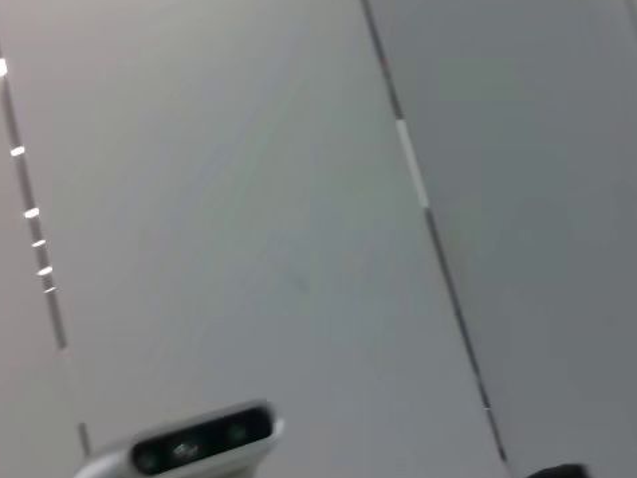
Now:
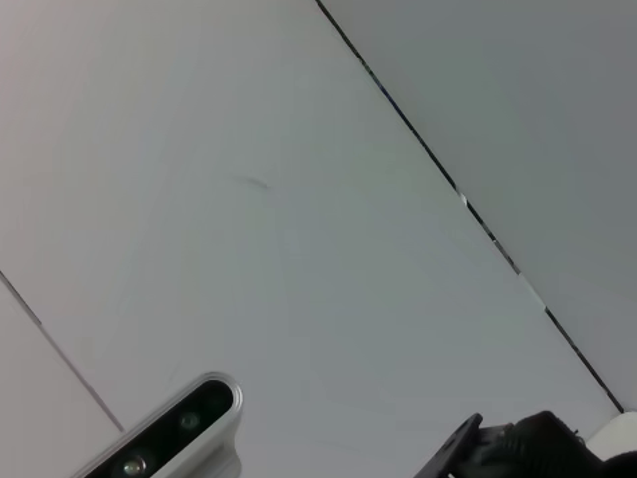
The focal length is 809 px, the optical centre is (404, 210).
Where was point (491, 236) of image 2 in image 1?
[488, 409]
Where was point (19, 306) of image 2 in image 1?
[52, 326]
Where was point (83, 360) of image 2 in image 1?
[87, 395]
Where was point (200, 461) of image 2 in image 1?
[233, 468]
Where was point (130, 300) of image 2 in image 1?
[149, 354]
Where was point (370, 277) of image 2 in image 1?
[368, 408]
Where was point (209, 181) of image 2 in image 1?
[257, 272]
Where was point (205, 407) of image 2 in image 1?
[253, 424]
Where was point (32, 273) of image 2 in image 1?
[76, 300]
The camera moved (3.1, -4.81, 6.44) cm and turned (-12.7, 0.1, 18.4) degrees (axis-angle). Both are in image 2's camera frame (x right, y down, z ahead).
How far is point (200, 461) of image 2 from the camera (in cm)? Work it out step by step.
In image 1: (233, 468)
Lens distortion: small
Without the rotation = (233, 468) rotated by (12.7, -0.1, -18.4) degrees = (298, 322)
Shift in y = 322 − 461 = -139 px
Pixels from centre = 322 − 210 = 112 px
Depth = (focal length × move down − pixels from centre × move ahead) ÷ shift = (809 × (-4.81) − 112 × 6.44) ÷ (-139) = (-3891.29 − 721.28) ÷ (-139) = -4612.57 ÷ (-139) = 33.2 cm
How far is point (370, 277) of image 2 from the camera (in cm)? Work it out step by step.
In image 1: (368, 408)
Lens distortion: small
Without the rotation = (368, 408) rotated by (12.7, -0.1, -18.4) degrees = (402, 229)
Shift in y = 229 − 277 = -48 px
Pixels from centre = 229 − 210 = 19 px
Depth = (focal length × move down − pixels from centre × move ahead) ÷ shift = (809 × (-4.81) − 19 × 6.44) ÷ (-48) = (-3891.29 − 122.36) ÷ (-48) = -4013.65 ÷ (-48) = 83.6 cm
